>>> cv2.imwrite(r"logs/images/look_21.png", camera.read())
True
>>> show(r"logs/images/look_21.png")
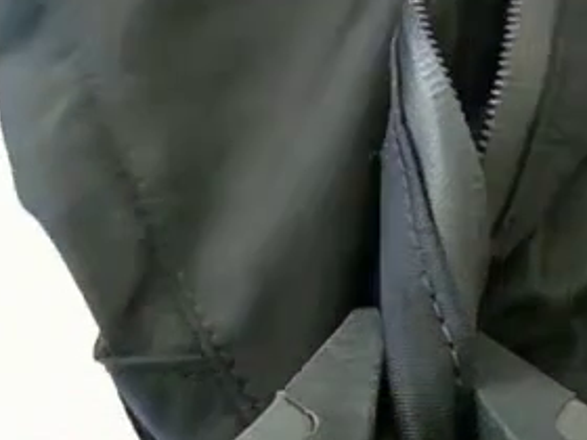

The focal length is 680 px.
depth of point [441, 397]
~0.081 m

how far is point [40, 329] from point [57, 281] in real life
~0.017 m

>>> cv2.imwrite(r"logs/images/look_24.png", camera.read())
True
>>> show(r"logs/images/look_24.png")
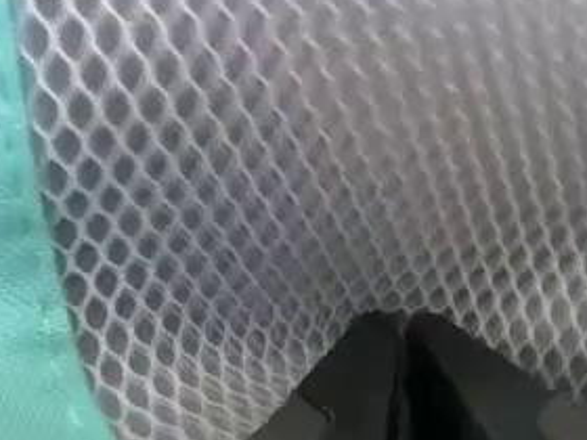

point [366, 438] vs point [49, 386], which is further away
point [49, 386]

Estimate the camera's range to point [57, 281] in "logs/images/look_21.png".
~0.239 m

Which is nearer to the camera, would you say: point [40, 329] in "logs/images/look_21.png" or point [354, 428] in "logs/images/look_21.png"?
point [354, 428] in "logs/images/look_21.png"

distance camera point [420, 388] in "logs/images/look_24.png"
~0.089 m

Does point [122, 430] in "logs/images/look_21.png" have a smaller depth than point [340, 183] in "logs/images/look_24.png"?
no

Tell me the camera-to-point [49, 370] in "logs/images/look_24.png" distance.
~0.101 m

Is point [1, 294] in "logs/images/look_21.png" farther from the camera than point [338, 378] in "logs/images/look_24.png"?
yes

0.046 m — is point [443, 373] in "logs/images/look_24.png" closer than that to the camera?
no

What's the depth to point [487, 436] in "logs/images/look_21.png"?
~0.069 m

